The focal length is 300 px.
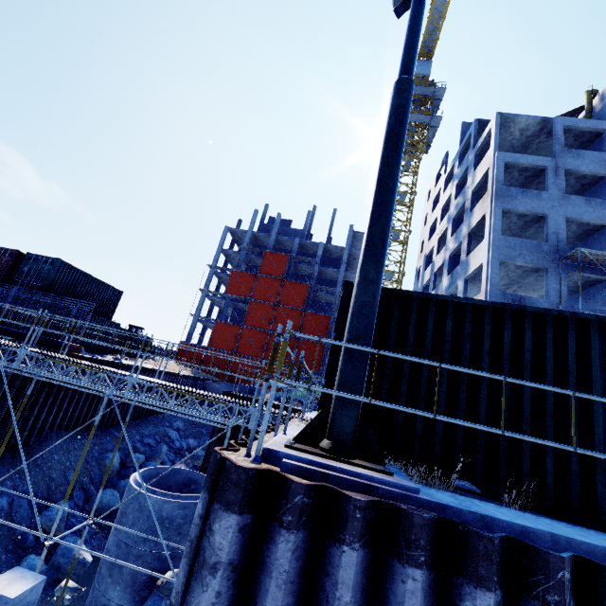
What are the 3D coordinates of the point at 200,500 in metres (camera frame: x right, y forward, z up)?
(-0.96, 2.84, -1.85)

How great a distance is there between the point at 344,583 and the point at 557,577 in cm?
157

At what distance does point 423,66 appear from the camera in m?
40.5

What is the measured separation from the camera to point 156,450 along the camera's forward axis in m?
19.5

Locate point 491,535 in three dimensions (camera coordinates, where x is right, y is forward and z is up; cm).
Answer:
(147, 235, -181)

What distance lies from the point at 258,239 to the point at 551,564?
51408 mm

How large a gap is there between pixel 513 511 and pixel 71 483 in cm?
1067

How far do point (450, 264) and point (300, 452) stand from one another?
28578mm

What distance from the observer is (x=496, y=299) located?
18.9 meters

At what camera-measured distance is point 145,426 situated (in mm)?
21594

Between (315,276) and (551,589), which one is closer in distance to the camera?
(551,589)

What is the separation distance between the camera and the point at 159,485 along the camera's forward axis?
12773 millimetres

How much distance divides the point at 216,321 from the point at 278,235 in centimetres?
1966

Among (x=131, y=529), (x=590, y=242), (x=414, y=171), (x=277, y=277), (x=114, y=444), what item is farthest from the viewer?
(x=277, y=277)

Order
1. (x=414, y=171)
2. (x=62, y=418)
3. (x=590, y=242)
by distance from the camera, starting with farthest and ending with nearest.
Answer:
1. (x=414, y=171)
2. (x=590, y=242)
3. (x=62, y=418)

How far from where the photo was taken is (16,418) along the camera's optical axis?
10.7m

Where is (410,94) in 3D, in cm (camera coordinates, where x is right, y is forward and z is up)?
(168, 474, 326)

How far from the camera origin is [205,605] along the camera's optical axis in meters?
2.33

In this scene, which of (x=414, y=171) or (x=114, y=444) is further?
(x=414, y=171)

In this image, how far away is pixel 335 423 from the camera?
3.34m

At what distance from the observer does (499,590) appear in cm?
230

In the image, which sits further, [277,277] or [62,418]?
[277,277]

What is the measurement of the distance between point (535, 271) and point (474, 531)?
23940mm
